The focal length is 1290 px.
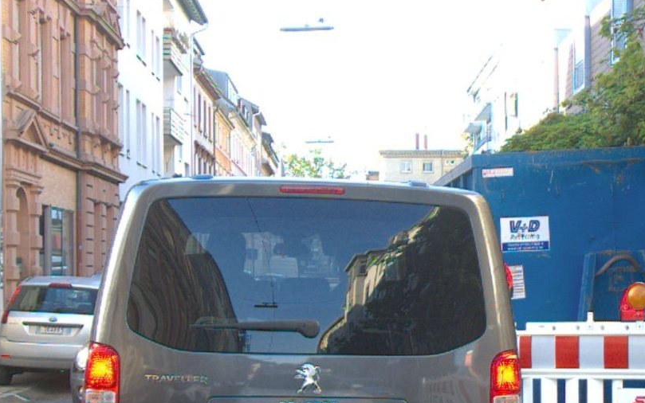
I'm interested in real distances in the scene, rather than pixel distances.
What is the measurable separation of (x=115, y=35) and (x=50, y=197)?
763 cm

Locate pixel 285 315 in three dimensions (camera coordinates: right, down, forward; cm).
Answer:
(-14, 42, 501)

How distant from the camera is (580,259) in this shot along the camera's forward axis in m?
11.5

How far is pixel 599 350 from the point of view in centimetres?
1007

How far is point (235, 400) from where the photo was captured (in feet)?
16.2

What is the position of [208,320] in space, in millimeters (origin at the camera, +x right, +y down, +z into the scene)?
(-442, 444, 5070)

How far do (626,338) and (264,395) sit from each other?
570 cm

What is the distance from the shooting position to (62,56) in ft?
108

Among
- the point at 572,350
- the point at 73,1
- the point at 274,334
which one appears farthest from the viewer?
the point at 73,1

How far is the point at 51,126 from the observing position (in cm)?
3096

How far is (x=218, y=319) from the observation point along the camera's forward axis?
5.02 m

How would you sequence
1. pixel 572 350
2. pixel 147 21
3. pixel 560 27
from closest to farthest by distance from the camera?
pixel 572 350 → pixel 147 21 → pixel 560 27

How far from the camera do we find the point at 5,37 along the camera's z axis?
26.7 meters

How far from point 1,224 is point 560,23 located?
42.1m

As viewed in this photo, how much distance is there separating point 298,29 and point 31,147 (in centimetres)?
792

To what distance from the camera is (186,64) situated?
5991 centimetres

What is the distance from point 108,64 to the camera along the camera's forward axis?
119 ft

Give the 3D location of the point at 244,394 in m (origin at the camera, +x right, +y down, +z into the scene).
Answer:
(-0.30, 0.71, 4.94)

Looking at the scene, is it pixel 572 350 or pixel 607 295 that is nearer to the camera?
pixel 572 350

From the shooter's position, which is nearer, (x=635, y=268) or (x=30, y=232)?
(x=635, y=268)

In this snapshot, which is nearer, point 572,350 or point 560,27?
point 572,350

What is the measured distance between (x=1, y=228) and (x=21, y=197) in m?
2.15

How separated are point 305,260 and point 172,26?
50.5 m
